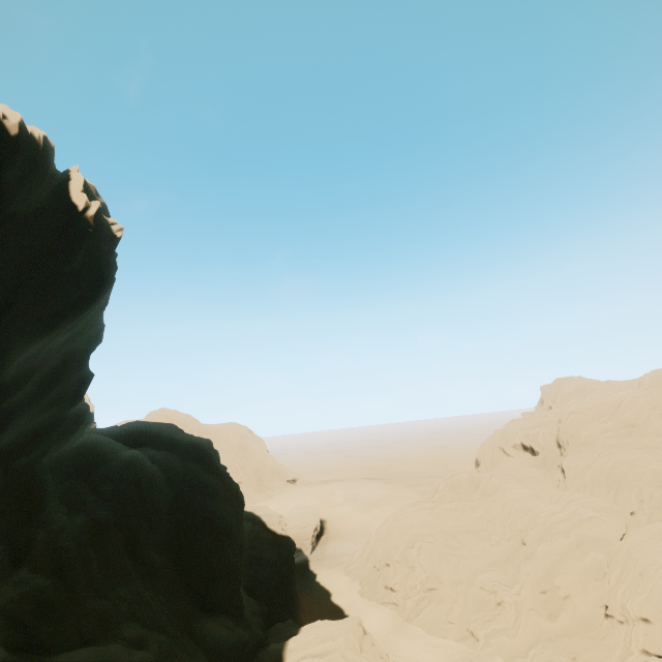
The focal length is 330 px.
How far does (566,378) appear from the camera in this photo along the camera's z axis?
70.8m

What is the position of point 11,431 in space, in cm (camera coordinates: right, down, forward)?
(-1737, 549, 1802)

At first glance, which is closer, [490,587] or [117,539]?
[117,539]

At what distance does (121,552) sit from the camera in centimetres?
2191

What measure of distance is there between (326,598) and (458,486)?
82.7 ft

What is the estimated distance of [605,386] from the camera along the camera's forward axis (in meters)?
61.6

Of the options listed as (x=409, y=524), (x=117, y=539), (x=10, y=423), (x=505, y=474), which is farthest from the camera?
(x=505, y=474)

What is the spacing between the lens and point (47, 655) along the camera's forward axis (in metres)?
13.9

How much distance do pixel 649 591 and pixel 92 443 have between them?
5310cm

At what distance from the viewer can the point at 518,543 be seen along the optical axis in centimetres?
4219

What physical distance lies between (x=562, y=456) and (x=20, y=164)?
68813 millimetres

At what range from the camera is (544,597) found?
36625 millimetres

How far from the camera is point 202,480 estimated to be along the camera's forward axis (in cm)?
3481

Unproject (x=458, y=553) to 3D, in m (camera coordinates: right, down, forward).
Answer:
(16.50, 28.79, 42.75)

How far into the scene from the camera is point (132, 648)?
15.8 meters

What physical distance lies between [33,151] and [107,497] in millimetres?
22309

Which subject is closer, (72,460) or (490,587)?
(72,460)

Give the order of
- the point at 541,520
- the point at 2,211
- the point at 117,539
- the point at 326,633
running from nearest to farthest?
the point at 2,211, the point at 117,539, the point at 326,633, the point at 541,520

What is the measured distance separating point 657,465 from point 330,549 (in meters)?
52.0

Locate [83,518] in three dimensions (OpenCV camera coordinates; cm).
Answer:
(-1586, 1202, 2119)

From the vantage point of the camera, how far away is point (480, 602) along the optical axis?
1527 inches

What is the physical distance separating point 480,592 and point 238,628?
2939cm

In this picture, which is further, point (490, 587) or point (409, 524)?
point (409, 524)
